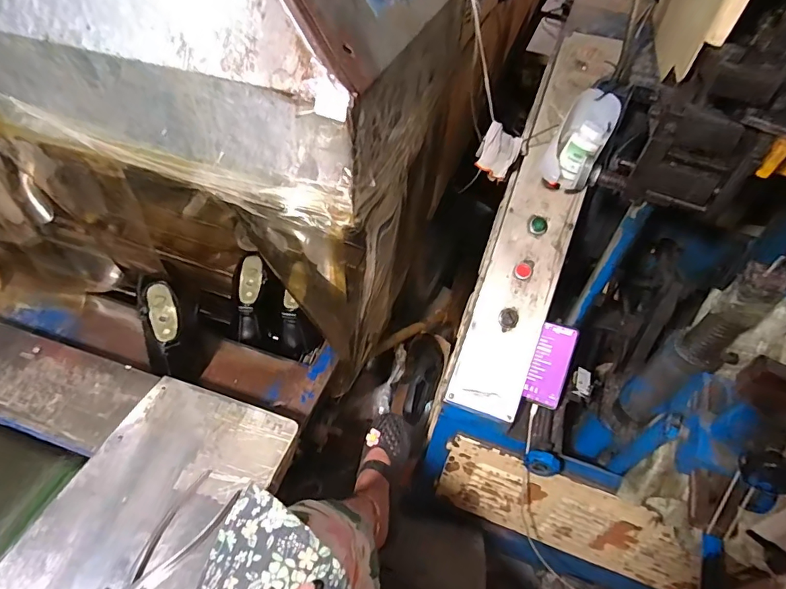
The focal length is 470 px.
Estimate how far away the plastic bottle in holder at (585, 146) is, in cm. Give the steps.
Opposite edges: (606, 90), (554, 188)
Real size ≈ 19.2 cm
Size in the image = sqrt((606 - 554)^2 + (188 - 90)^2) = 111 px
Distance = focal length * real size / size in the image = 470 * 19.2 / 111 = 81.3 cm
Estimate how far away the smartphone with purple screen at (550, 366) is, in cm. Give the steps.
Opposite edges: (563, 325), (539, 404)
Real size ≈ 15.8 cm
Size in the image = sqrt((563 - 539)^2 + (404 - 325)^2) = 83 px
Distance = focal length * real size / size in the image = 470 * 15.8 / 83 = 89.5 cm
